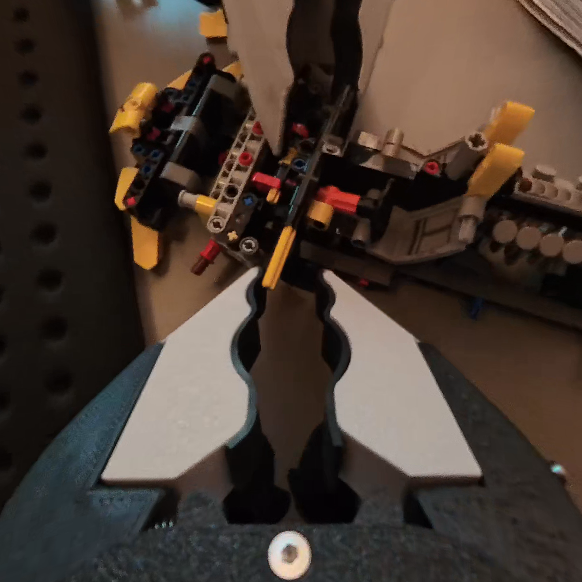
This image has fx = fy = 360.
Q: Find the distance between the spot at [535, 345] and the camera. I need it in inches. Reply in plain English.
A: Along the camera's viewing axis, the spot at [535, 345] is 5.9 in out.
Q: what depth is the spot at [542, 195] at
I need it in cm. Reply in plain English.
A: Seen from the camera, the spot at [542, 195] lies at a depth of 12.4 cm.
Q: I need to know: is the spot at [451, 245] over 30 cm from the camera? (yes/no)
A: no
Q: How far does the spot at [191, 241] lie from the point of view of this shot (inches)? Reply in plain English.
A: The estimated depth of the spot at [191, 241] from the camera is 6.8 in.
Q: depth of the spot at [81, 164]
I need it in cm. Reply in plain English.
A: The camera is separated from the spot at [81, 164] by 16.8 cm.
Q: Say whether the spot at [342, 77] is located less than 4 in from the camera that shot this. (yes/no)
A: no
